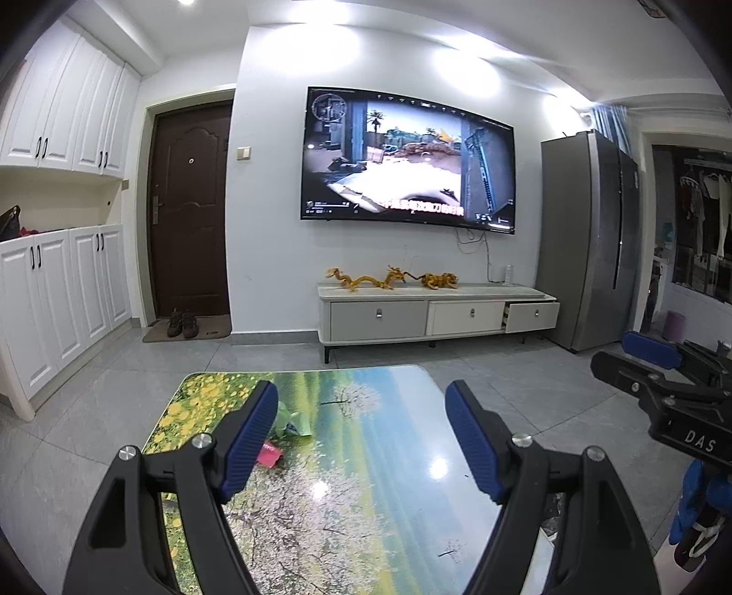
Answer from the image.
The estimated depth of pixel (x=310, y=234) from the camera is 167 centimeters.
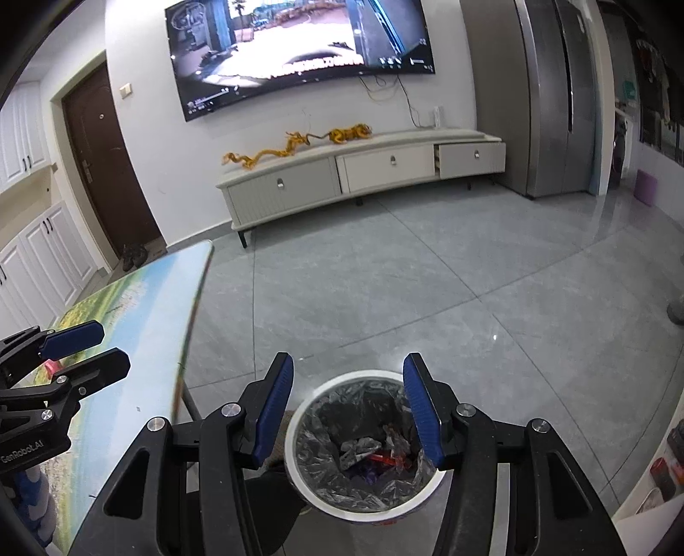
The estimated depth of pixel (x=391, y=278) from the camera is 101 centimeters.
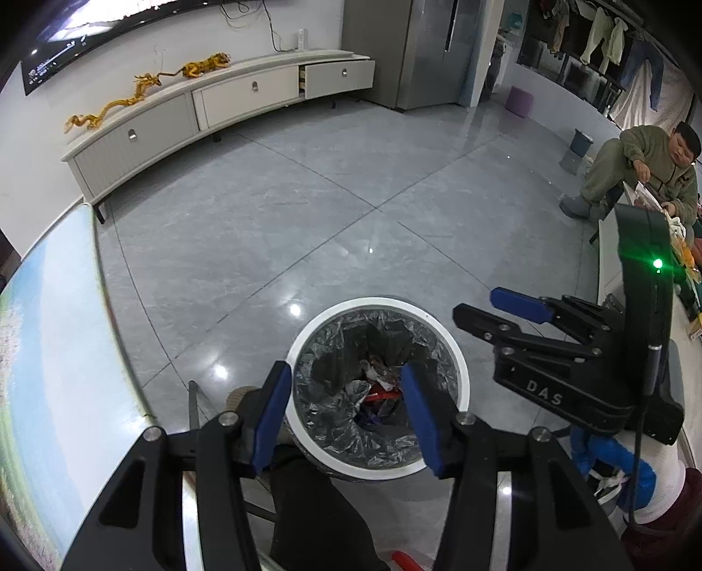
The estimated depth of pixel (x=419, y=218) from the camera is 88 centimeters.
